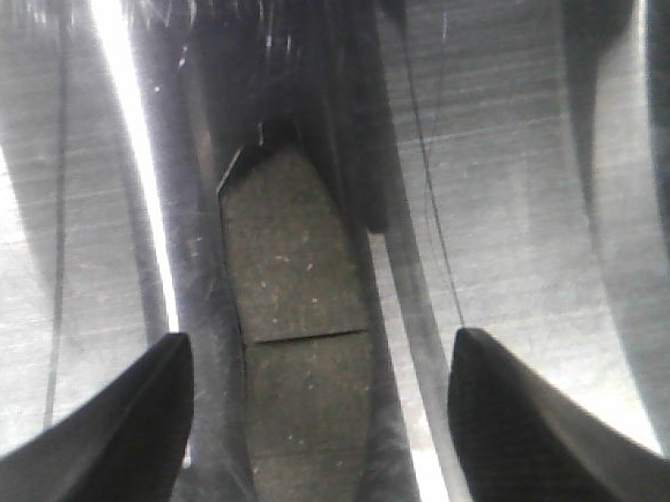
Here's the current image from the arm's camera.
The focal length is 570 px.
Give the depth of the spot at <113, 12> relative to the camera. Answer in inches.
Around 6.0 inches
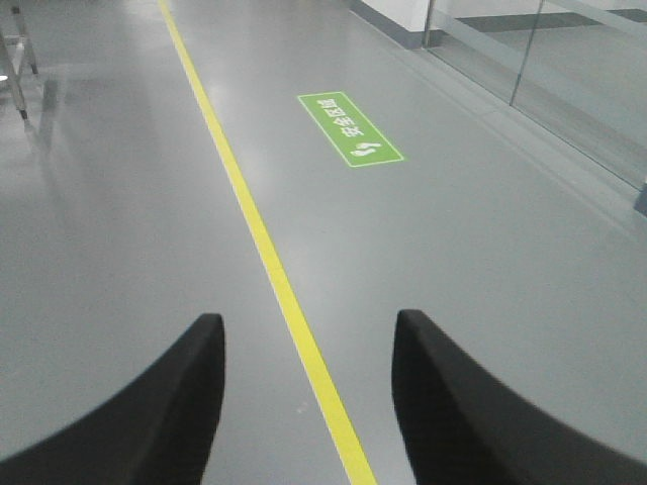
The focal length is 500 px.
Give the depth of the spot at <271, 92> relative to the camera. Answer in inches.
Around 105.3 inches
